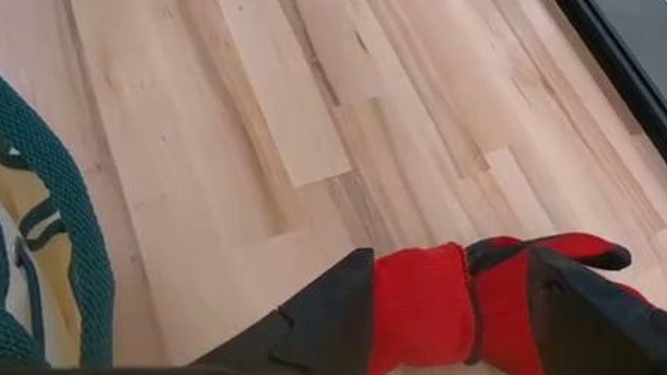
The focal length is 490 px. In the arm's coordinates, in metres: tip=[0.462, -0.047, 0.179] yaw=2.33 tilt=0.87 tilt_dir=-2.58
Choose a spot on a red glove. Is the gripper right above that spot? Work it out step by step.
Red glove: pixel (431, 333)
Spot straight below the gripper: (349, 371)
Offset right in the image ~ 0.036 m
Offset up in the image ~ 0.015 m
Image right, in the arm's axes = (cos(yaw), sin(yaw)) = (cos(2.33), sin(2.33)) = (-0.688, 0.725)
Image up, in the arm's axes = (-sin(yaw), cos(yaw)) = (-0.725, -0.688)
Move = offset right * image right + offset up * image up = 0.036 * (-0.688, 0.725) + 0.015 * (-0.725, -0.688) = (-0.036, 0.016) m
New position = tip + move = (0.462, -0.047) + (-0.036, 0.016) = (0.426, -0.031) m
Length of the move = sqrt((-0.036)**2 + 0.016**2) = 0.039 m
Lined up (within 0.02 m)? 0.039 >= 0.02, so no
